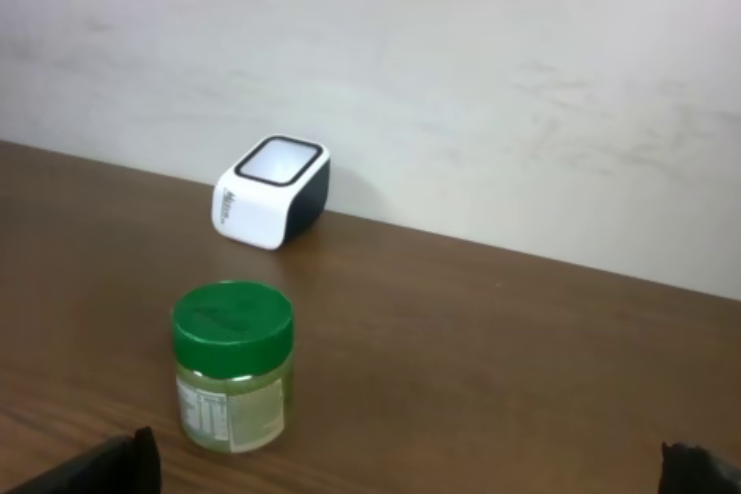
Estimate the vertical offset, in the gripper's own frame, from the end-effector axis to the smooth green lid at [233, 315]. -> down by 2.5 in
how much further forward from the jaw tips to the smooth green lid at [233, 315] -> 6.9 in
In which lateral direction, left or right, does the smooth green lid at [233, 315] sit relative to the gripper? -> left
